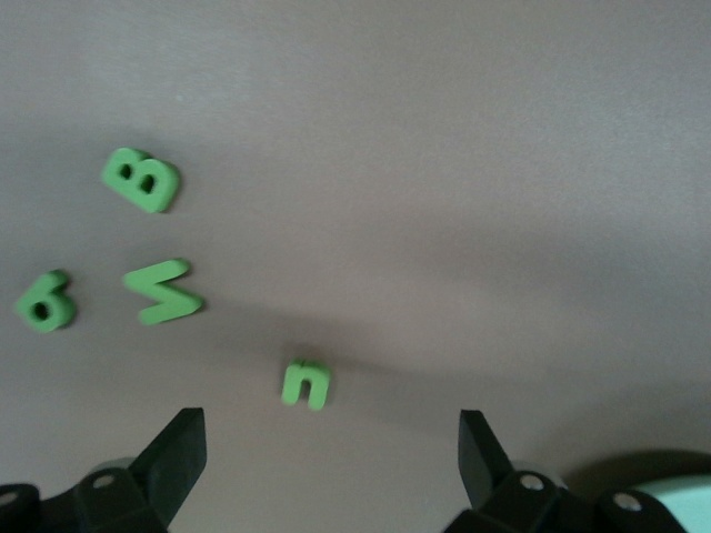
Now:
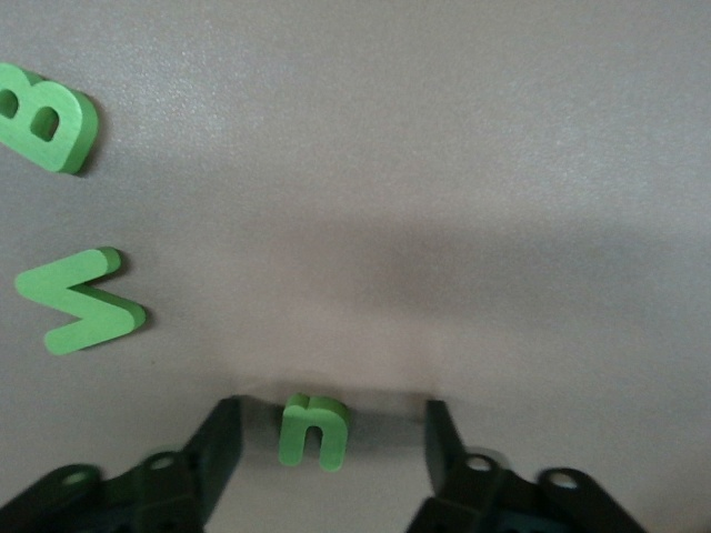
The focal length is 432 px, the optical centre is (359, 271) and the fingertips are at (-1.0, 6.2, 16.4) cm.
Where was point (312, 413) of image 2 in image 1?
[305, 371]
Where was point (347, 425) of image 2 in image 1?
[328, 380]
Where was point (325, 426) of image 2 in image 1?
[313, 380]
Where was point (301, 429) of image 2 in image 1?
[297, 380]
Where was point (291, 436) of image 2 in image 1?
[290, 385]
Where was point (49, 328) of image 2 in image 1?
[141, 308]
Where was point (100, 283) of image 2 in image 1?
[174, 281]
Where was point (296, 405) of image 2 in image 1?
[294, 365]
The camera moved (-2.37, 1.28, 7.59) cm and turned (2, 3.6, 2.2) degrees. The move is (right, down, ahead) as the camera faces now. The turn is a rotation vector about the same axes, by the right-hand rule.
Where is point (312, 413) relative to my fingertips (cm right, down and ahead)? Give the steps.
Match in image 1: (305, 371)
Lens distortion: small
Without the rotation = (305, 371) rotated by (-2, -3.6, -2.2) degrees = (281, 391)
Parallax in x = 281 - 312 = -31 px
Pixels from centre = 281 - 359 = -78 px
Depth = (focal length * move right - pixels from centre * move ahead) / parallax = (432 * (-2.37) - (-78) * 7.59) / (-31) = (-1023.84 - (-592.02)) / (-31) = -431.82 / (-31) = 13.9 cm
Right of the camera = (x - centre x) * depth / focal length = (312 - 359) * 13.9 / 432 = -1.5 cm
Down from the camera = (y - centre y) * depth / focal length = (413 - 271) * 13.9 / 432 = 4.6 cm
Offset = (right, down, depth) - fingertips = (-1.5, 4.6, 13.9) - (-1.0, 6.2, 16.4) = (-0.5, -1.6, -2.5) cm
Is that point where the fingertips would close? no
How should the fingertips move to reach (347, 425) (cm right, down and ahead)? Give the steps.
Match in image 1: (328, 380)
Lens distortion: small
Without the rotation = (328, 380) rotated by (-2, -3.6, -2.2) degrees = (305, 399)
Parallax in x = 305 - 347 = -42 px
Pixels from centre = 305 - 359 = -54 px
Depth = (focal length * move right - pixels from centre * move ahead) / parallax = (432 * (-2.37) - (-54) * 7.59) / (-42) = (-1023.84 - (-409.86)) / (-42) = -613.98 / (-42) = 14.6 cm
Right of the camera = (x - centre x) * depth / focal length = (347 - 359) * 14.6 / 432 = -0.4 cm
Down from the camera = (y - centre y) * depth / focal length = (425 - 271) * 14.6 / 432 = 5.2 cm
Offset = (right, down, depth) - fingertips = (-0.4, 5.2, 14.6) - (-1.0, 6.2, 16.4) = (0.6, -1.0, -1.8) cm
Is that point where the fingertips would close? maybe
